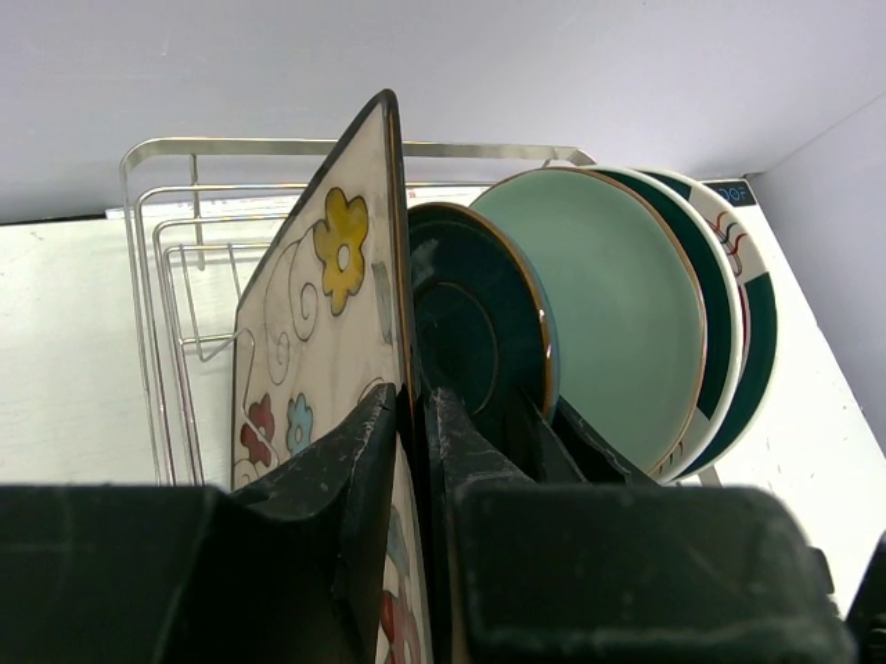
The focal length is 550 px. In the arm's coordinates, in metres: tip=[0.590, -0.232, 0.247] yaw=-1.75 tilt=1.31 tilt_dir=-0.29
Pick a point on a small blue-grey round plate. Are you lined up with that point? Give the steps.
Small blue-grey round plate: pixel (485, 321)
Where the gripper would land if it went straight down: (413, 398)
Error right in the picture ≈ 0.055 m
Error up in the picture ≈ 0.057 m
Picture right, in the arm's axes = (cos(yaw), sin(yaw)) = (cos(-1.75), sin(-1.75)) = (-0.178, -0.984)
Picture up, in the arm's axes = (-sin(yaw), cos(yaw)) = (0.984, -0.178)
Move = error right * picture right + error up * picture up = 0.055 * (-0.178, -0.984) + 0.057 * (0.984, -0.178) = (0.046, -0.064) m
Goal = tip + move = (0.590, -0.232) + (0.046, -0.064) = (0.636, -0.296) m
Distance to move = sqrt(0.046^2 + (-0.064)^2) = 0.079 m
Lined up (within 0.02 m)? 0.079 >= 0.02, so no
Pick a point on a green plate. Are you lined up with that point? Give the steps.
Green plate: pixel (613, 269)
Where the gripper would land if it went straight down: (413, 398)
Error right in the picture ≈ 0.135 m
Error up in the picture ≈ 0.104 m
Picture right, in the arm's axes = (cos(yaw), sin(yaw)) = (cos(-1.75), sin(-1.75)) = (-0.178, -0.984)
Picture up, in the arm's axes = (-sin(yaw), cos(yaw)) = (0.984, -0.178)
Move = error right * picture right + error up * picture up = 0.135 * (-0.178, -0.984) + 0.104 * (0.984, -0.178) = (0.078, -0.151) m
Goal = tip + move = (0.590, -0.232) + (0.078, -0.151) = (0.668, -0.383) m
Distance to move = sqrt(0.078^2 + (-0.151)^2) = 0.170 m
Lined up (within 0.02 m)? 0.170 >= 0.02, so no
